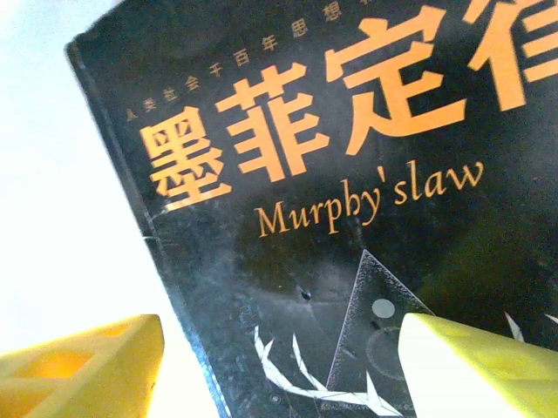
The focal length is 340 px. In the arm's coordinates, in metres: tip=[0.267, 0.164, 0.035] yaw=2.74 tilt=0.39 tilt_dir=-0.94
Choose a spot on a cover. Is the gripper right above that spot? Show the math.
Cover: at (336, 167)
Spot straight below the gripper: (298, 303)
Error right in the picture ≈ 0.009 m
Error up in the picture ≈ 0.044 m
Picture right, in the arm's axes = (cos(yaw), sin(yaw)) = (cos(2.74), sin(2.74)) = (-0.920, 0.391)
Picture up, in the arm's axes = (-sin(yaw), cos(yaw)) = (-0.391, -0.920)
Move = error right × picture right + error up × picture up = 0.009 × (-0.920, 0.391) + 0.044 × (-0.391, -0.920) = (-0.025, -0.037) m
Target = tip + move = (0.267, 0.164) + (-0.025, -0.037) = (0.242, 0.127) m
Length of the move = √((-0.025)² + (-0.037)²) = 0.045 m
Lined up (within 0.02 m)? 0.045 ≥ 0.02, so no
